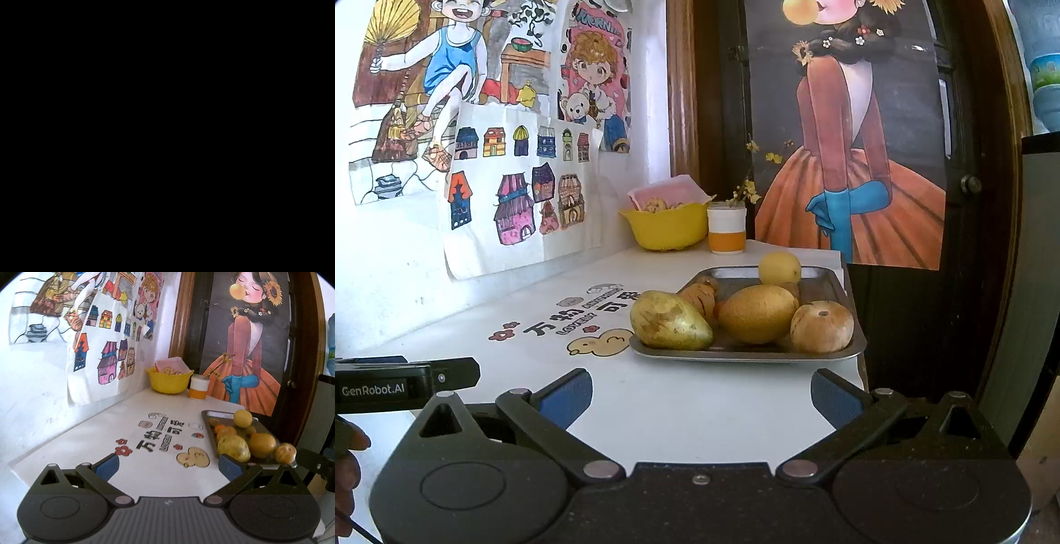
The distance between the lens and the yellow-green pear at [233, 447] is 238mm.
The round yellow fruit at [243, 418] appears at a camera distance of 413mm.
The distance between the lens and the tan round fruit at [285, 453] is 239mm.
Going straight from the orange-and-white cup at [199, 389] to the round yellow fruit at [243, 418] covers 274mm.
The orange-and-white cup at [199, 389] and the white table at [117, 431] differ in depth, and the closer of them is the white table.
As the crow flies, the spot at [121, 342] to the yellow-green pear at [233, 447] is 378mm.
